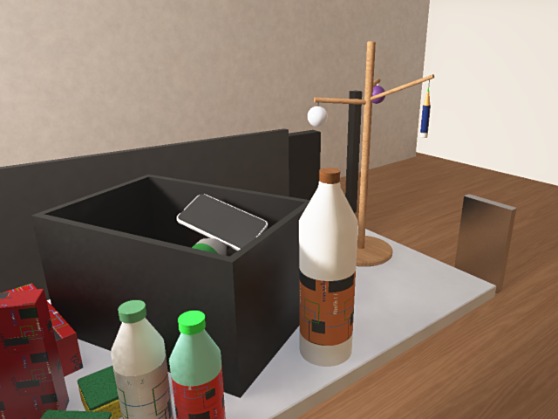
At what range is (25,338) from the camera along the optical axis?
591 mm

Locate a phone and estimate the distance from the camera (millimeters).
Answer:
[221,222], 811 millimeters

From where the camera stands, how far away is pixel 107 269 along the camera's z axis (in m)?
0.712

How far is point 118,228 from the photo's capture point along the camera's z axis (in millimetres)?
906

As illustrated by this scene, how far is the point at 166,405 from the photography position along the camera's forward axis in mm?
595

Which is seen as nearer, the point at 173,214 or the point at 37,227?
the point at 37,227

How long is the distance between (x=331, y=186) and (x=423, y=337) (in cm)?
36.8

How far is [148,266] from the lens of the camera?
0.667 metres

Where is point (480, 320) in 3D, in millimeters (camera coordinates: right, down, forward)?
(1063, 586, 2320)

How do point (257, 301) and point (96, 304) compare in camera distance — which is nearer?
point (257, 301)

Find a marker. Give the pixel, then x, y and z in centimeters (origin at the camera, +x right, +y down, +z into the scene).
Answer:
(425, 116), at (28.6, -18.1, 86.6)

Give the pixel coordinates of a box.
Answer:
(10, 354)

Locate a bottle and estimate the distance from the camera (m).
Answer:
(140, 366), 0.552 m

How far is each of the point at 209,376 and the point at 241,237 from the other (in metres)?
0.281

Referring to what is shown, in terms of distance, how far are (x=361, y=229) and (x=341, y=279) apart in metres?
0.418

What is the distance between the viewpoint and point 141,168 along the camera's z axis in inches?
47.94

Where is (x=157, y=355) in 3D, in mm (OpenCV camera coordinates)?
(-146, 177, 564)

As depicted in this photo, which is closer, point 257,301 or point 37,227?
point 257,301

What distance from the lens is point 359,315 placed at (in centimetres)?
85.0

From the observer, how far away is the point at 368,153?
3.298 feet

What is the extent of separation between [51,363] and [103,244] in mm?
172
